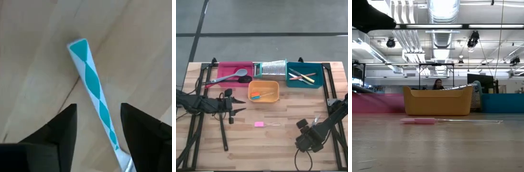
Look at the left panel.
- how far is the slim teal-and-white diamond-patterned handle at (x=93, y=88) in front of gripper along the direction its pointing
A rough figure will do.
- 2 cm
